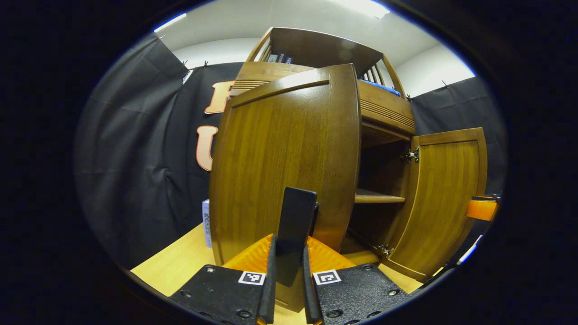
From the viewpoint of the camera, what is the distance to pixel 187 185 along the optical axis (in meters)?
0.80

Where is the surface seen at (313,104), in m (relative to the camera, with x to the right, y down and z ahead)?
(0.033, -0.088, 0.168)

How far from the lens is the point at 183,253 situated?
33.2cm

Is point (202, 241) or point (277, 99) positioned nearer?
point (277, 99)

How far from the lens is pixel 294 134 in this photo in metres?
0.18

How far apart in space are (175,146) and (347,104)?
3.261 ft

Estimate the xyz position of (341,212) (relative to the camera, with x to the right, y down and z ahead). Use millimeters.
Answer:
(54, 55, 131)

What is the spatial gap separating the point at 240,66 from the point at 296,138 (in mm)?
1136

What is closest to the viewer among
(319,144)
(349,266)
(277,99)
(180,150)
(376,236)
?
(349,266)

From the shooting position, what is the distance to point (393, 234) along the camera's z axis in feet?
1.07

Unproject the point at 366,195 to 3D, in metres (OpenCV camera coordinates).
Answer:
(0.240, 0.107, 0.382)

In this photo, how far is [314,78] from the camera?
168 millimetres

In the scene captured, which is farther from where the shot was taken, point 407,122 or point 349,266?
point 407,122

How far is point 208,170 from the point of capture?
2.609 ft

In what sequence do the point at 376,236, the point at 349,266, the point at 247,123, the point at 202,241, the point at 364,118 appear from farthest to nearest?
the point at 202,241 > the point at 376,236 > the point at 364,118 > the point at 247,123 > the point at 349,266

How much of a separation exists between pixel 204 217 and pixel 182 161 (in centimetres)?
54.7

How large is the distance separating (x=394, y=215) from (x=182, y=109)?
1.31m

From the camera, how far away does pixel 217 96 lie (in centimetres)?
79.8

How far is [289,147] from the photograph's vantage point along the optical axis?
0.18 metres

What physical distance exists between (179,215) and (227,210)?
0.84 meters

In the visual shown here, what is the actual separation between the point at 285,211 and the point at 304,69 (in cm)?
38.9

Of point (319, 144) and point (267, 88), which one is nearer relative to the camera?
point (319, 144)

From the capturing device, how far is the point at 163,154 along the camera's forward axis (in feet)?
2.19
